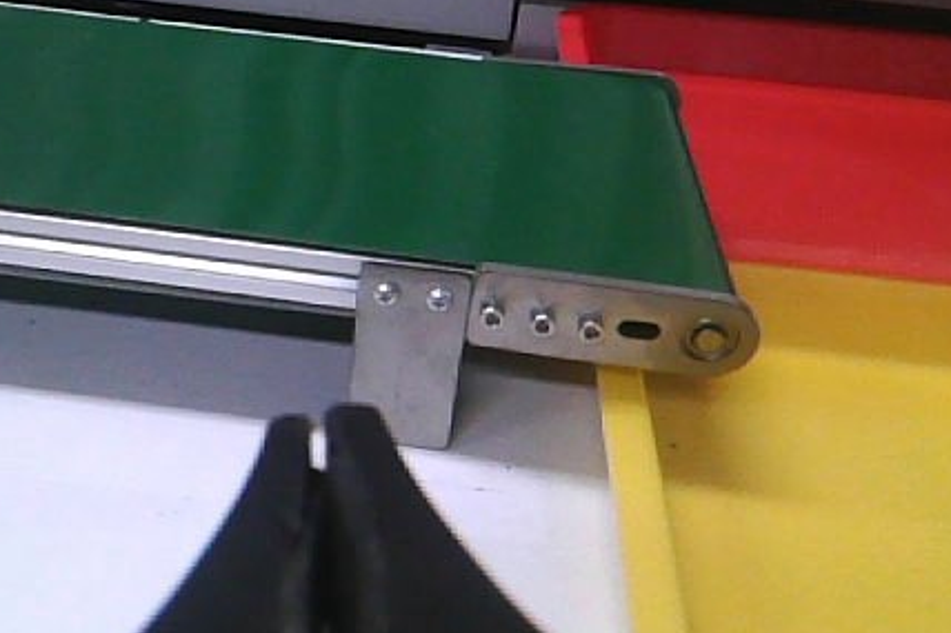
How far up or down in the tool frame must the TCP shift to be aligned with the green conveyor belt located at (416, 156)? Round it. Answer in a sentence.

The TCP, moving up or down in the gripper frame to center on the green conveyor belt located at (416, 156), needs to go 0.05 meters down.

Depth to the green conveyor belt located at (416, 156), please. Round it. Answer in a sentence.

The range from the camera to the green conveyor belt located at (416, 156) is 0.37 meters.

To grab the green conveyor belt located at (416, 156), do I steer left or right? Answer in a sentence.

Measured against the claw, the green conveyor belt located at (416, 156) lies right.

